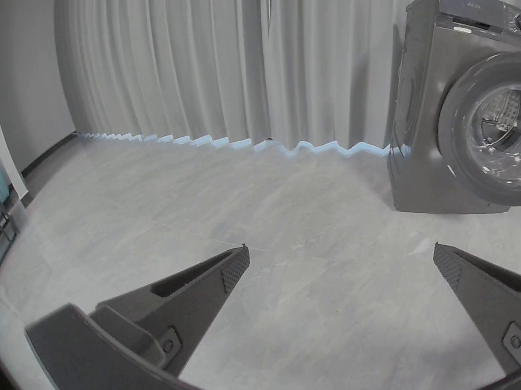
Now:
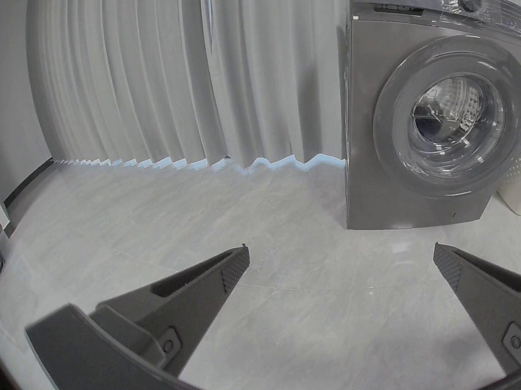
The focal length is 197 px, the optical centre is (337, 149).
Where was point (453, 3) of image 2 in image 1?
[512, 23]
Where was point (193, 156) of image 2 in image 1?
[236, 136]
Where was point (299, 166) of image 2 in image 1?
[341, 152]
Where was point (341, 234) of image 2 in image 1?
[390, 215]
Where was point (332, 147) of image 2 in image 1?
[374, 136]
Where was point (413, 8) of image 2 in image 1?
[482, 23]
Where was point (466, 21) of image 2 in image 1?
[520, 38]
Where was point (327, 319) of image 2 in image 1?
[384, 288]
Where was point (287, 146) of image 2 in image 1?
[331, 132]
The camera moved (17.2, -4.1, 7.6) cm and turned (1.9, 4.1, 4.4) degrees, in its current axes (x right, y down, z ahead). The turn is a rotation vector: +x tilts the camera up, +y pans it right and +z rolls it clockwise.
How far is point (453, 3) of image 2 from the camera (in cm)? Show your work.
Same point in image 1: (512, 23)
Lens distortion: too large to triangulate
Depth: about 35.9 cm
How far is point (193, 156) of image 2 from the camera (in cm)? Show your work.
Same point in image 1: (236, 136)
Lens distortion: too large to triangulate
Depth: about 113.1 cm
